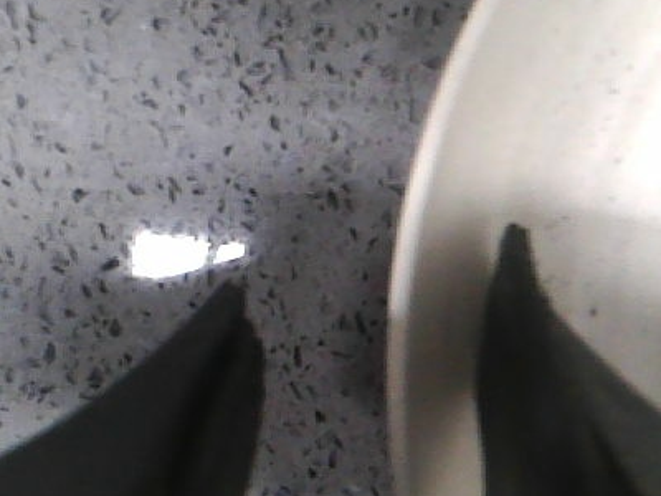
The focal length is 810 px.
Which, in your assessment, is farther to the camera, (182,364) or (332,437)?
(332,437)

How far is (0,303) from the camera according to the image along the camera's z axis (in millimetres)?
149

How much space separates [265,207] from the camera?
14.3cm

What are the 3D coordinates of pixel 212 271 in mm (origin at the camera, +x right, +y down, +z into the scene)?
(-21, 4, 145)

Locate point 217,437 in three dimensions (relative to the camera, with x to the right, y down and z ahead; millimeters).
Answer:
(-14, 23, 103)

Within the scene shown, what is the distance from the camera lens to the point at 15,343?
15.0 centimetres

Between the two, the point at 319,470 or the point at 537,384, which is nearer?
the point at 537,384

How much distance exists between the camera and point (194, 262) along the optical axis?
14.5cm

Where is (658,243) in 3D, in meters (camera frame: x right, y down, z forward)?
(0.054, -0.001, 0.132)

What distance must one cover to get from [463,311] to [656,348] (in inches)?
1.33

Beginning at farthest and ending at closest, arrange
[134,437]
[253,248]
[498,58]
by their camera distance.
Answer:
[253,248] > [498,58] > [134,437]

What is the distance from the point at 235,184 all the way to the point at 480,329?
4.9cm

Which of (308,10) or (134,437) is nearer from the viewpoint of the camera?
(134,437)

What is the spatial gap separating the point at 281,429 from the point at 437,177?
2.17 inches

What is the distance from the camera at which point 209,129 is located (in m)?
0.142

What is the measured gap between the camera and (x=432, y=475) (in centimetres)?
13.3

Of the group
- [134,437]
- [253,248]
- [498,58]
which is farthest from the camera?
[253,248]

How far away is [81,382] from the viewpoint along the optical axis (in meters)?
0.150

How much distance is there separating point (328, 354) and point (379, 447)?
19mm

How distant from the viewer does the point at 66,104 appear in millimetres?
144

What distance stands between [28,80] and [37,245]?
0.029 metres

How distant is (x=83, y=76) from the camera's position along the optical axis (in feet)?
0.469
